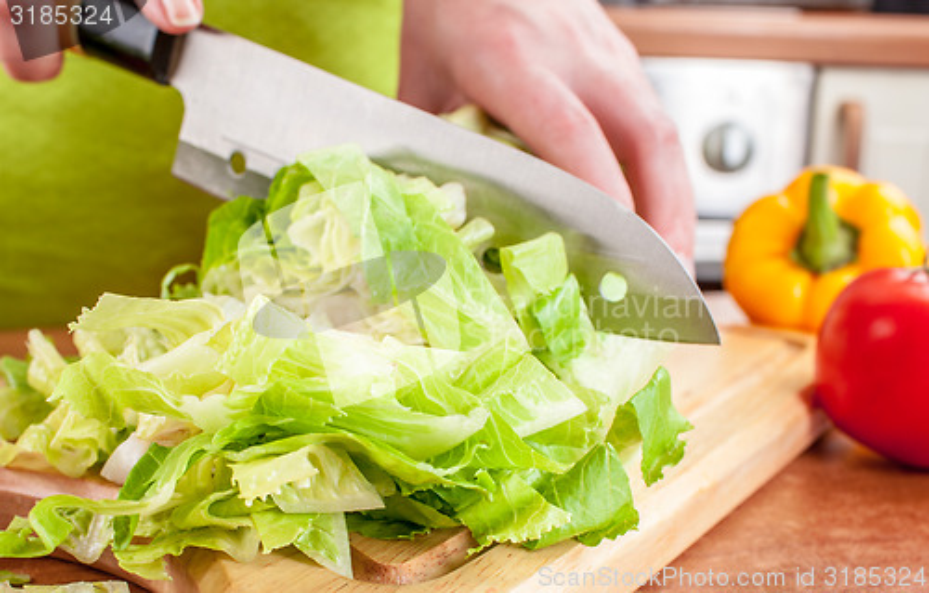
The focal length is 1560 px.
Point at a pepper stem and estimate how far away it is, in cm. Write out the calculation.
Position in the image: (825, 233)
Endpoints: (816, 173), (831, 268)
Size in pixels = √((831 - 816)² + (268 - 173)²) = 96 px
Real size ≈ 4.0 cm
Distance = focal length × real size / size in pixels = 1560 × 4.0 / 96 = 65.0 cm
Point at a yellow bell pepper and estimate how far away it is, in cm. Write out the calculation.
Position in the image: (816, 244)
Endpoints: (727, 289), (907, 199)
Size in pixels = √((907 - 727)² + (289 - 199)²) = 201 px
Real size ≈ 8.5 cm
Distance = focal length × real size / size in pixels = 1560 × 8.5 / 201 = 66.0 cm
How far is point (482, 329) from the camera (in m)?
0.469
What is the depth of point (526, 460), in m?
0.444
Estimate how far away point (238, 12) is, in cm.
67.6
